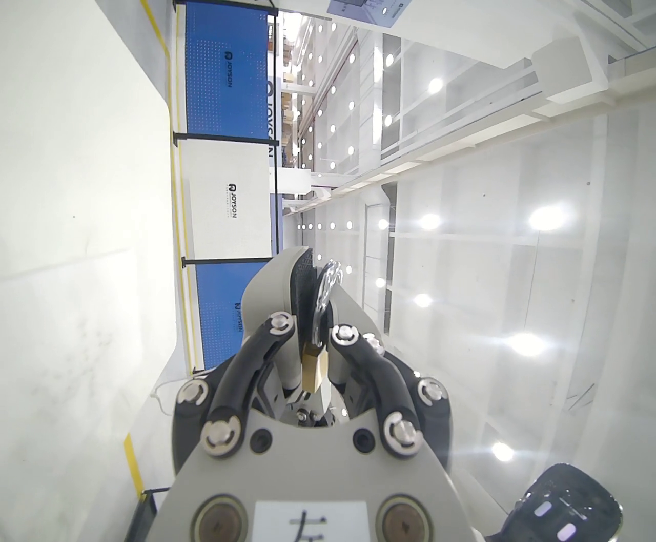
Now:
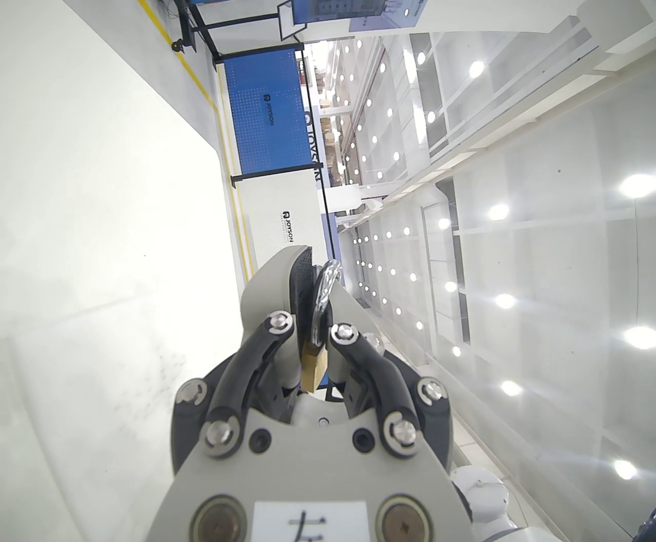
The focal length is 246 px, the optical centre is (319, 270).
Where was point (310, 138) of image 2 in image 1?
[269, 111]
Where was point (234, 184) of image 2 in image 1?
[177, 141]
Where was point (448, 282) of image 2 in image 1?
[378, 278]
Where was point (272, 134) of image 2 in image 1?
[228, 96]
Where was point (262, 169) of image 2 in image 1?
[211, 132]
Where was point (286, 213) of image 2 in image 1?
[232, 186]
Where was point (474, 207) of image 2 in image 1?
[410, 213]
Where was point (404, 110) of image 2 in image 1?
[364, 107]
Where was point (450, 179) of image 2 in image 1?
[395, 184]
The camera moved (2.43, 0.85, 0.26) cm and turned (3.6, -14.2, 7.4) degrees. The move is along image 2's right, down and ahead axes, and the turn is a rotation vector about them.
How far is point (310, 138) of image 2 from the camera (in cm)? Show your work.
Match in image 1: (269, 111)
Lens distortion: small
Corrected for the turn = (269, 111) rotated by (-3.6, 14.2, -7.4) degrees = (313, 139)
Disparity in x = 313 - 310 = 3 px, too small to triangulate
Depth by eye ≈ 289.6 cm
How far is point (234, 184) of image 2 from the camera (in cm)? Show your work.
Match in image 1: (177, 141)
Lens distortion: small
Corrected for the turn = (177, 141) rotated by (-3.6, 14.2, -7.4) degrees = (240, 185)
Disparity in x = 240 - 234 = 6 px, too small to triangulate
Depth by eye ≈ 302.9 cm
